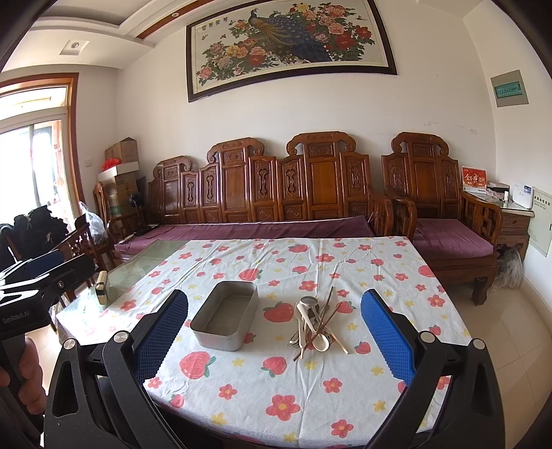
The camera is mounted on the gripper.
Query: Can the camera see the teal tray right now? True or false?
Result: False
